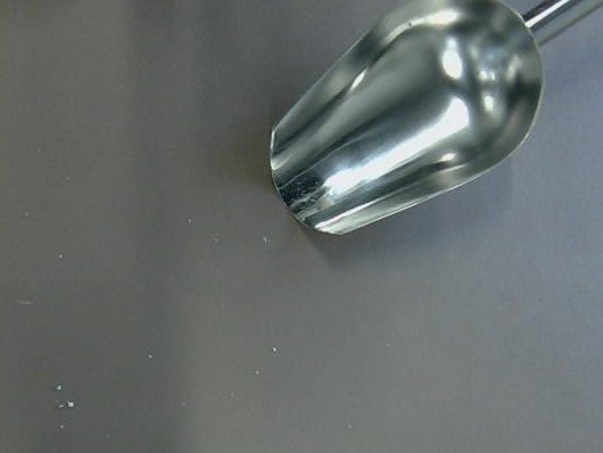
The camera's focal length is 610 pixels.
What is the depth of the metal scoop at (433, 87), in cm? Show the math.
Physical size ≈ 9.8 cm
Endpoints: (375, 24), (501, 160)
Size in the image = √((501 - 375)² + (160 - 24)²) = 185 px
Depth = focal length × physical size / size in the image = 610 × 9.8 / 185 = 32.3 cm
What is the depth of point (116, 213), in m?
0.346
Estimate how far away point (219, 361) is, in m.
0.347
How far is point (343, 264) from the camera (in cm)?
35.1
